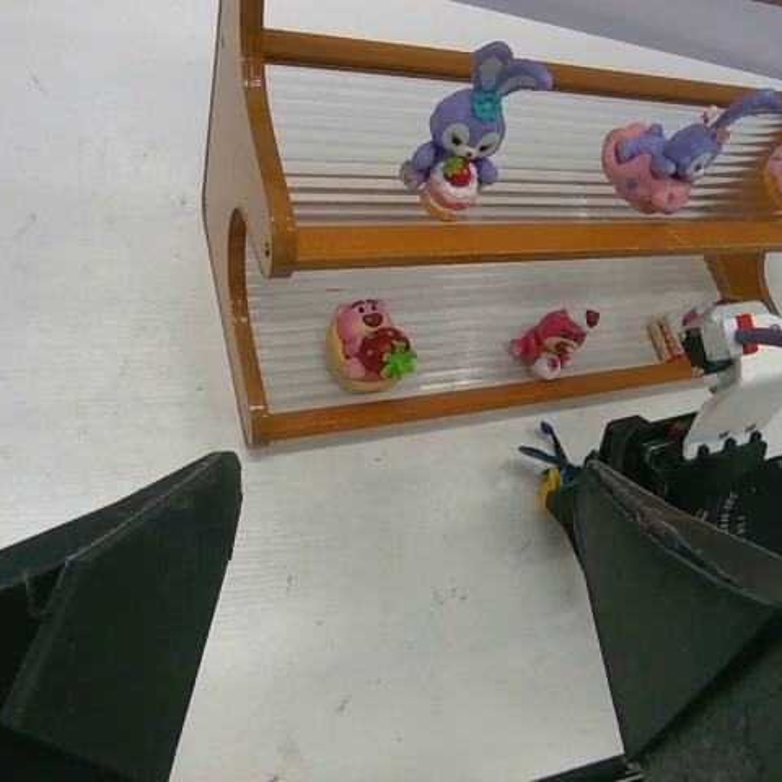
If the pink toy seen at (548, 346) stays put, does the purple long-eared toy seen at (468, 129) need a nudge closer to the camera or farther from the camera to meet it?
farther
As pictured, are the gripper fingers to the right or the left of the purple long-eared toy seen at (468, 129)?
left
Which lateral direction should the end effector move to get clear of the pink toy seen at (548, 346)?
left
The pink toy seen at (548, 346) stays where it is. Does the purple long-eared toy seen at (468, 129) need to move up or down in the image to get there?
down
